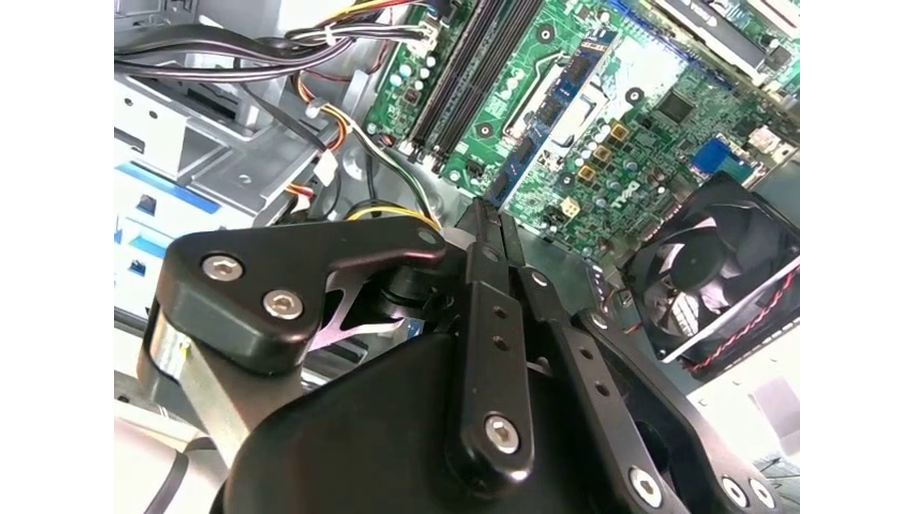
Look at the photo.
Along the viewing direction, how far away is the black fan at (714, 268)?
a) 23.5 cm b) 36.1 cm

a) 23.5 cm

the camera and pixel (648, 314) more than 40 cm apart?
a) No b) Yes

a) No

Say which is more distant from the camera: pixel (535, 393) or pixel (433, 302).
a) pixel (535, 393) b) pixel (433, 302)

b) pixel (433, 302)

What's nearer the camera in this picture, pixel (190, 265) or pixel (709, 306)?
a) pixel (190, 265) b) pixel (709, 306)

a) pixel (190, 265)

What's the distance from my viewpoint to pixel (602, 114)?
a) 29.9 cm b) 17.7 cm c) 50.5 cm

a) 29.9 cm

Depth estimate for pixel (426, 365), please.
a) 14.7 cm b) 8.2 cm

b) 8.2 cm

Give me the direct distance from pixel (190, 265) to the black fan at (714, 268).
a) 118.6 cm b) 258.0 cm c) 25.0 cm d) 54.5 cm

c) 25.0 cm

